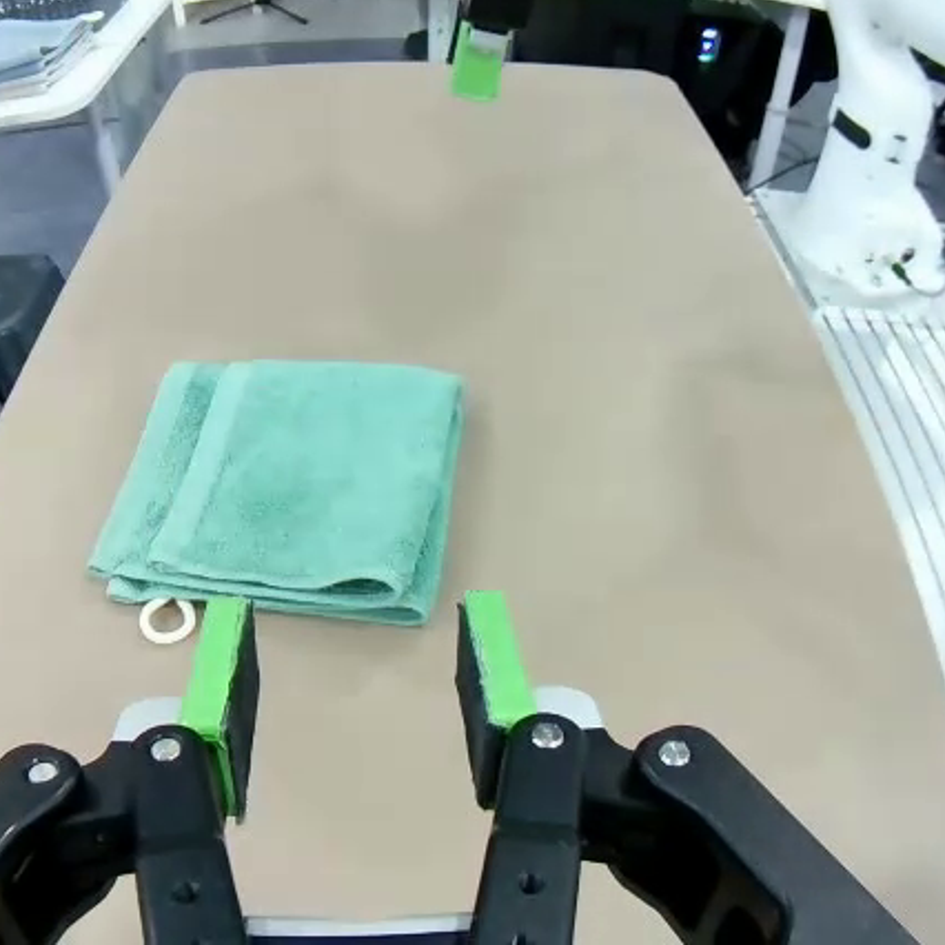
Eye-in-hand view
The span of the towel from edge to edge is 8in.
